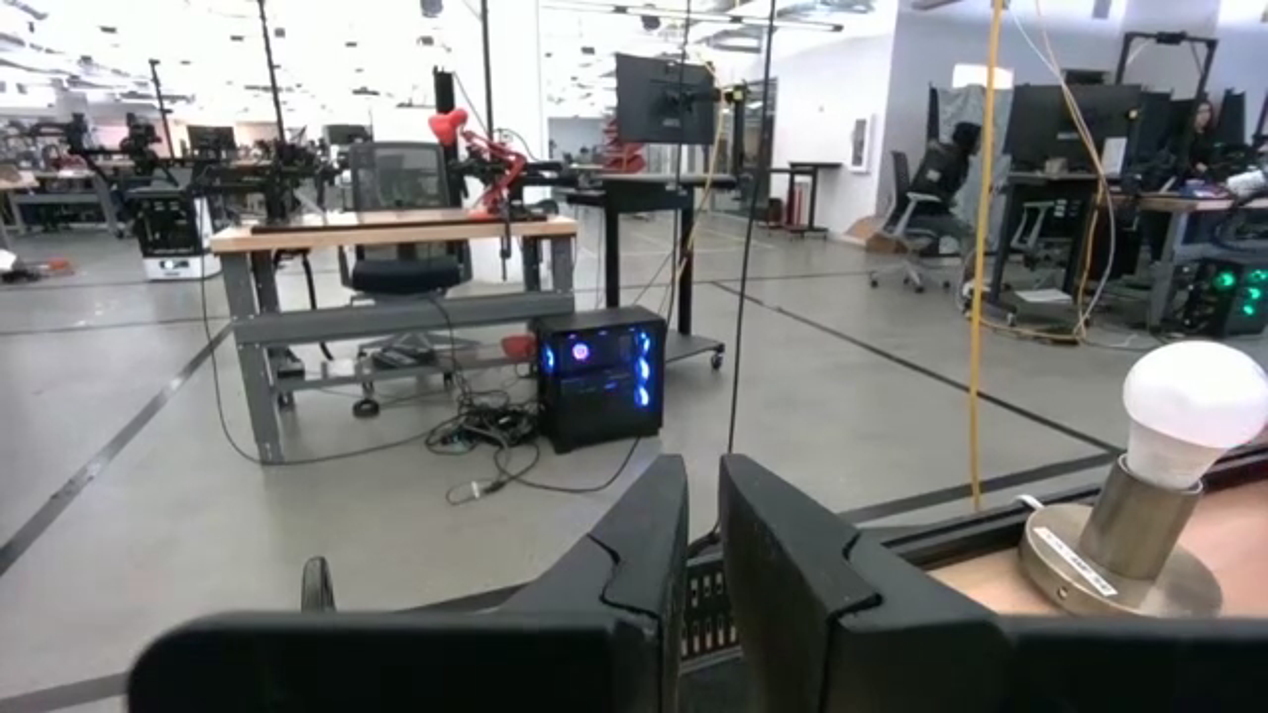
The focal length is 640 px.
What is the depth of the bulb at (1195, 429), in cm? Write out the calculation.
True span ≈ 7.4 cm
Edge pixels: (1195, 341), (1195, 482)
Apparent span = 482 - 341 = 141 px
Distance from the camera = focal length * true span / apparent span = 640 * 7.4 / 141 = 33.6 cm
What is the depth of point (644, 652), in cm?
4.7
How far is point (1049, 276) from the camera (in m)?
4.23
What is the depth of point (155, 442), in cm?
244.1
